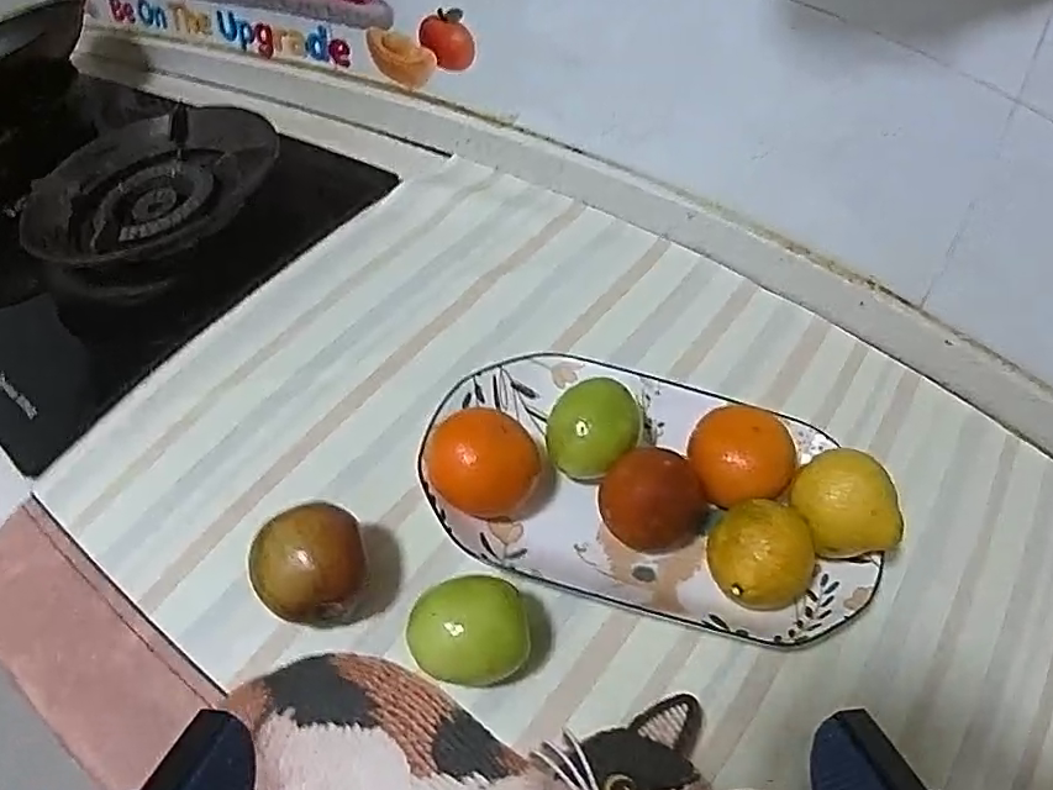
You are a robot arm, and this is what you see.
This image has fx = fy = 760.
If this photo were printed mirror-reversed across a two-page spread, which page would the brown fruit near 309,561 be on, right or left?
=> Right.
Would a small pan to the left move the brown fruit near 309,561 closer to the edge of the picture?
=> No.
